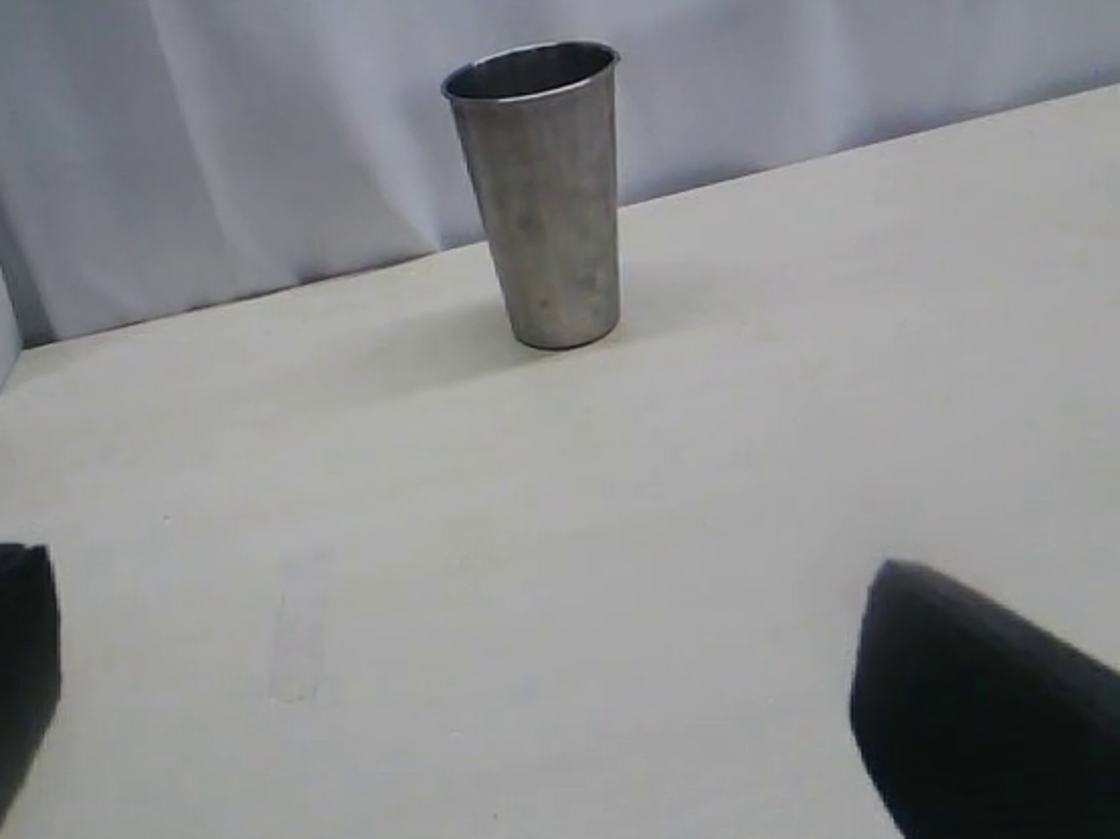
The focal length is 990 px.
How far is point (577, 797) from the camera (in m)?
0.31
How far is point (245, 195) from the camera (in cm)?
66.0
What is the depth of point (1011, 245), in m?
0.55
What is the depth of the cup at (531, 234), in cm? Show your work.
True size ≈ 16.5 cm
Edges: (530, 47), (533, 347)
Apparent size = √((533 - 530)² + (347 - 47)²) = 300 px
Distance = focal length · true size / apparent size = 990 · 16.5 / 300 = 54.5 cm
